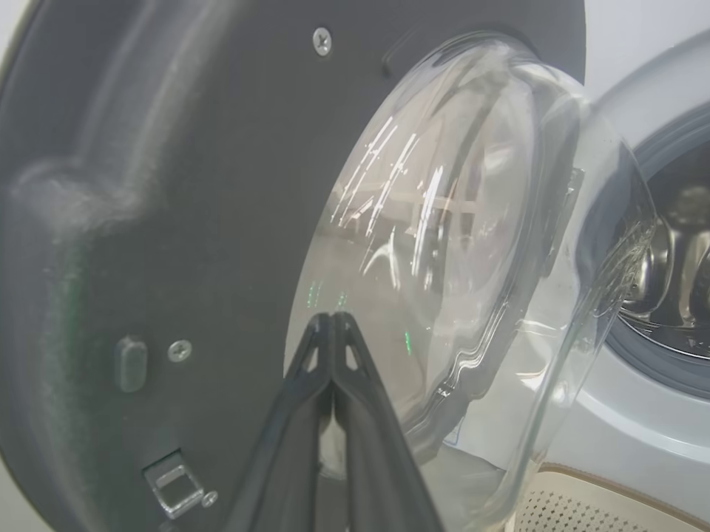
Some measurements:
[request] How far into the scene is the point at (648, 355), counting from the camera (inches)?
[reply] 17.2 in.
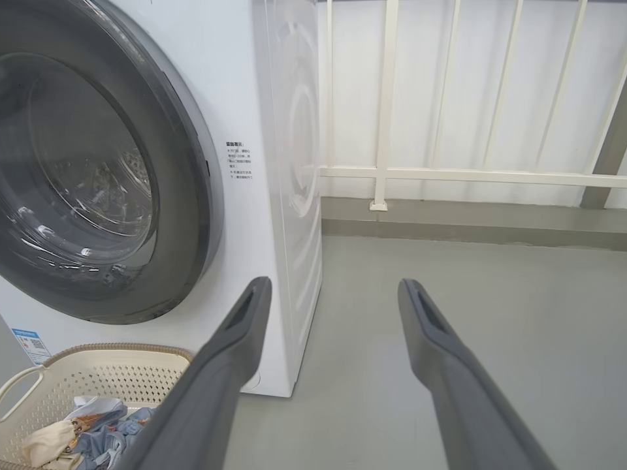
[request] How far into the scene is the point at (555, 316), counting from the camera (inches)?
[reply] 30.5 in.
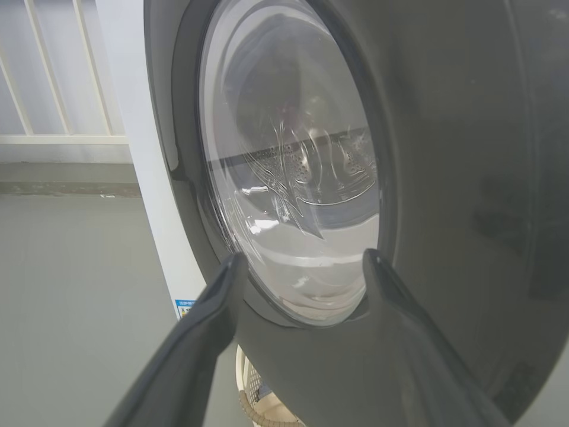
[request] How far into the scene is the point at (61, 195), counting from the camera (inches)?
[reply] 50.4 in.
